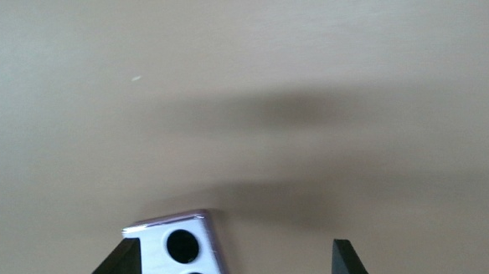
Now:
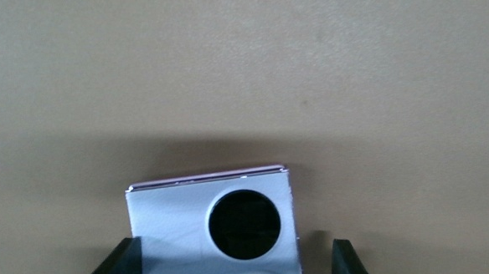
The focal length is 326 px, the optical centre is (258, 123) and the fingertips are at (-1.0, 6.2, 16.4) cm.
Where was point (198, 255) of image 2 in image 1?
[162, 262]
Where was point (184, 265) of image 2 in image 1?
[157, 267]
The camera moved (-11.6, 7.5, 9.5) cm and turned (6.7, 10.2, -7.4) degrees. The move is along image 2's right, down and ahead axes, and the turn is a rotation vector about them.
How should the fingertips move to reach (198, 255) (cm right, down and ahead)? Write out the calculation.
Match in image 1: (162, 262)
Lens distortion: small
Corrected for the turn = (162, 262) rotated by (-6.7, -10.2, 7.4) degrees = (63, 303)
Disparity in x = 63 − 198 = -135 px
Pixels from centre = 63 − 258 = -195 px
Depth = (focal length × move right − pixels from centre × move ahead) ÷ disparity = (326 × (-11.6) − (-195) × 9.5) ÷ (-135) = (-3781.6 − (-1852.5)) ÷ (-135) = -1929.1 ÷ (-135) = 14.3 cm
Right of the camera = (x − centre x) × depth ÷ focal length = (198 − 258) × 14.3 ÷ 326 = -2.6 cm
Down from the camera = (y − centre y) × depth ÷ focal length = (255 − 123) × 14.3 ÷ 326 = 5.8 cm
Offset = (right, down, depth) − fingertips = (-2.6, 5.8, 14.3) − (-1.0, 6.2, 16.4) = (-1.6, -0.4, -2.1) cm
Between the fingers? yes
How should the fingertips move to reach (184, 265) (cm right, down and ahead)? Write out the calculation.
Match in image 1: (157, 267)
Lens distortion: small
Corrected for the turn = (157, 267) rotated by (-6.7, -10.2, 7.4) degrees = (56, 309)
Disparity in x = 56 − 184 = -128 px
Pixels from centre = 56 − 258 = -202 px
Depth = (focal length × move right − pixels from centre × move ahead) ÷ disparity = (326 × (-11.6) − (-202) × 9.5) ÷ (-128) = (-3781.6 − (-1919)) ÷ (-128) = -1862.6 ÷ (-128) = 14.6 cm
Right of the camera = (x − centre x) × depth ÷ focal length = (184 − 258) × 14.6 ÷ 326 = -3.3 cm
Down from the camera = (y − centre y) × depth ÷ focal length = (265 − 123) × 14.6 ÷ 326 = 6.4 cm
Offset = (right, down, depth) − fingertips = (-3.3, 6.4, 14.6) − (-1.0, 6.2, 16.4) = (-2.3, 0.2, -1.8) cm
Between the fingers? maybe
